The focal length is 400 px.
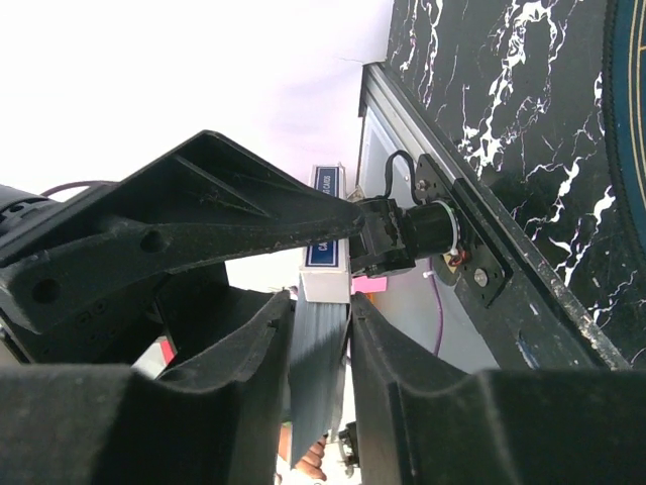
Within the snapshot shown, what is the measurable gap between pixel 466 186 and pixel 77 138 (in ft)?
1.817

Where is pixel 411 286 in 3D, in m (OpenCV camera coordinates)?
(0.143, 0.065, 0.646)

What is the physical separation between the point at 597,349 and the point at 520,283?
0.296ft

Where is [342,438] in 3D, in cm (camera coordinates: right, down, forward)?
(5.1, 50.4, 103.9)

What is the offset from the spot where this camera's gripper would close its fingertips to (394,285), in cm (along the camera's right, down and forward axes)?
(13.1, 5.2, 57.9)

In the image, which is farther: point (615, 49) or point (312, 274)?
point (615, 49)

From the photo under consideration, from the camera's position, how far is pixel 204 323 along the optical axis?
0.698ft

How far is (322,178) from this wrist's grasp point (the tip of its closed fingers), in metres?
0.076

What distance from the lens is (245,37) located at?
540 mm

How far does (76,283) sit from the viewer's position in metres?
0.119

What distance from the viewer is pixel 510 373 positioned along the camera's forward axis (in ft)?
0.111

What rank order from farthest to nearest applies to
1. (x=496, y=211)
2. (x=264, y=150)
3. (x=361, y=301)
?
(x=264, y=150) → (x=496, y=211) → (x=361, y=301)

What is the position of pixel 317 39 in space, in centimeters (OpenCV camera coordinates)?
(-0.9, -29.9, 57.0)

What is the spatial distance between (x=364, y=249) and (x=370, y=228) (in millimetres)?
23

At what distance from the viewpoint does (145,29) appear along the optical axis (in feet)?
1.635

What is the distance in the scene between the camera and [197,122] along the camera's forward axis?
0.618 m

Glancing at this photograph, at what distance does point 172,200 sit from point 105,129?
20.69 inches

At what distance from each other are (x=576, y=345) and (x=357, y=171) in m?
0.544

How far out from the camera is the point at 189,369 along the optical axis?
0.076 metres

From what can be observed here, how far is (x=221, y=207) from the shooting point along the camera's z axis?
159 mm

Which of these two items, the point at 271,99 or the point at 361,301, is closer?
the point at 361,301

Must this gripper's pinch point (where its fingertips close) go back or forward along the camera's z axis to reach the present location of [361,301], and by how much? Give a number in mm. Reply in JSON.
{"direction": "back", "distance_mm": 20}

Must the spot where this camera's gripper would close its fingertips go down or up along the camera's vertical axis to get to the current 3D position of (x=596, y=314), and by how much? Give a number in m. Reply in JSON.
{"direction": "down", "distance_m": 0.032}

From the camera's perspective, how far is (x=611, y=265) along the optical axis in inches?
10.83

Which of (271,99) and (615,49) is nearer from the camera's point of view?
(615,49)

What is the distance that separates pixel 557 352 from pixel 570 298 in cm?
6.2

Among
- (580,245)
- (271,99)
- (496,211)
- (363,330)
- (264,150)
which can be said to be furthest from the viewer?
(264,150)
